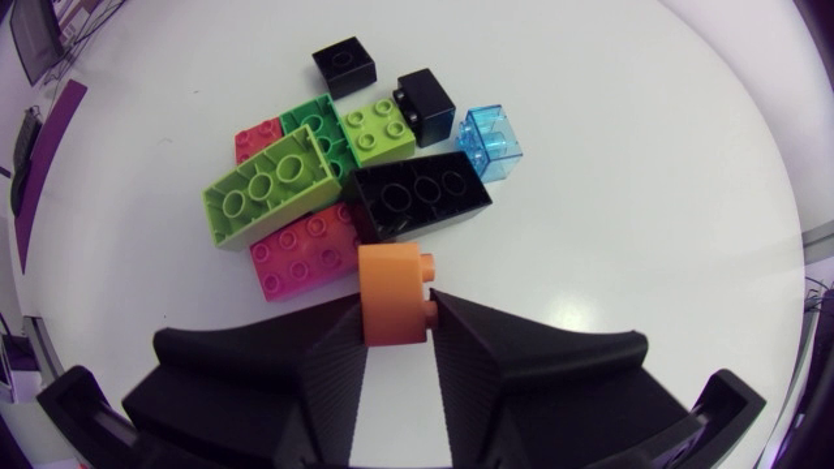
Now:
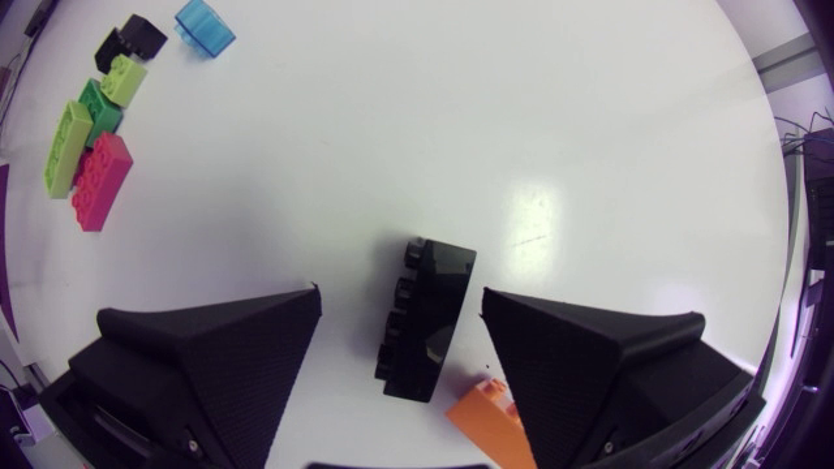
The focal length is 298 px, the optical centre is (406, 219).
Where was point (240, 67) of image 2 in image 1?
[547, 213]
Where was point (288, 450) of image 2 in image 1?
out of view
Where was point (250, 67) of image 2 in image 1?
[557, 219]
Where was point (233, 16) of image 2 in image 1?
[532, 140]
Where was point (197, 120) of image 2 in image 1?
[497, 250]
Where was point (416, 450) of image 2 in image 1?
out of view
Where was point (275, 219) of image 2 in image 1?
hidden
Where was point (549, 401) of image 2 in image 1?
on the gripper
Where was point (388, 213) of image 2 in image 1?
hidden
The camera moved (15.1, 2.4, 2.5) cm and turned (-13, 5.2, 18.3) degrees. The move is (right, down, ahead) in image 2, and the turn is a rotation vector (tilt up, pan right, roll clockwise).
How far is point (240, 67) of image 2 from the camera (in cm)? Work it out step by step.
Same point in image 1: (547, 213)
Lens distortion: too large to triangulate
Depth ≈ 13.3 cm
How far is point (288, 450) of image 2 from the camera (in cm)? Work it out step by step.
Same point in image 1: out of view, so can't triangulate
Depth ≈ 12.7 cm
